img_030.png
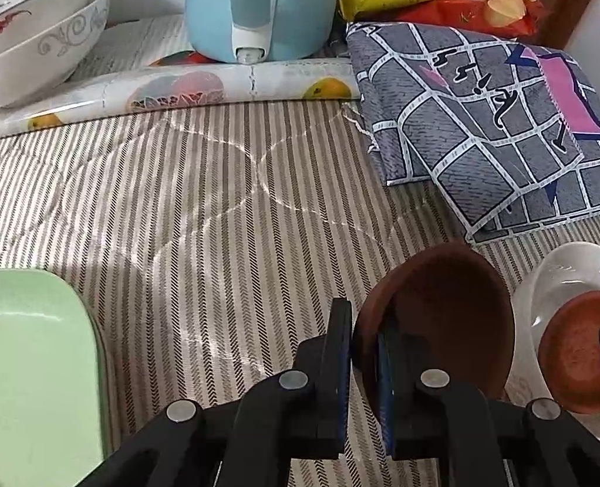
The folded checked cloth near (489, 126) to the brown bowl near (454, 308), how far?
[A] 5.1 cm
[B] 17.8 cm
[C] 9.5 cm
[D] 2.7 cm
B
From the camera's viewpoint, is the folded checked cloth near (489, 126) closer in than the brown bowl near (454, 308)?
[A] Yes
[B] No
B
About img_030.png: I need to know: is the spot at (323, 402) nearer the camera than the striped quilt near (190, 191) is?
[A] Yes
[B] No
A
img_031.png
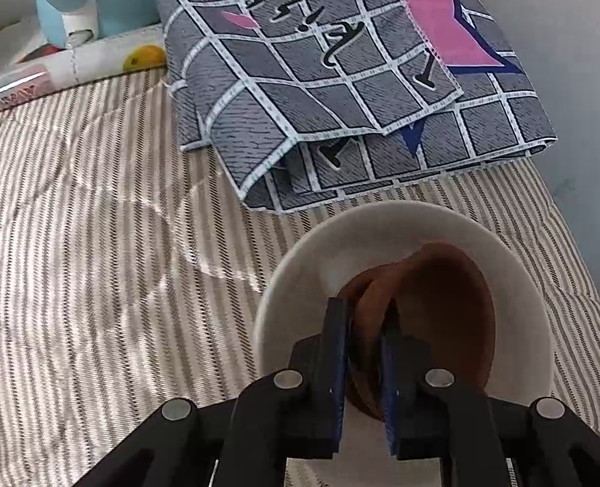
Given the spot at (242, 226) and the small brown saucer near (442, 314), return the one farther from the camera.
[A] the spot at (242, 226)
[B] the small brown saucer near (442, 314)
A
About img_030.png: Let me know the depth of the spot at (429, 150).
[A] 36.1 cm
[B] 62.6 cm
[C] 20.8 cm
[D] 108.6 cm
C
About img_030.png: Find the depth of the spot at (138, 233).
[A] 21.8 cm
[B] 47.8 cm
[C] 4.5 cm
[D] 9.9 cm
A
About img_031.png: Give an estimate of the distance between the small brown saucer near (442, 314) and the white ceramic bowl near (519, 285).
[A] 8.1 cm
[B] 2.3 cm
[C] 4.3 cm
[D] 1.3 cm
C
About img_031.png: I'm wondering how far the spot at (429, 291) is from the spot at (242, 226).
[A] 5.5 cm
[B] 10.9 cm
B
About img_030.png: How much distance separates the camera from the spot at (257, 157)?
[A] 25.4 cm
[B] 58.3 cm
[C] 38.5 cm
A
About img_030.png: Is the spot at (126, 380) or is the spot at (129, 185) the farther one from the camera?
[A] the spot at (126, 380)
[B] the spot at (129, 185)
B
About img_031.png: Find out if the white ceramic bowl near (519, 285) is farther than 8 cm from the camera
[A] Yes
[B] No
A
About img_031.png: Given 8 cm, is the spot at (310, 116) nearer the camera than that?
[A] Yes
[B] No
B
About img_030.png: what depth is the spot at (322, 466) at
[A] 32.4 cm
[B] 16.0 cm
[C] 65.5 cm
B
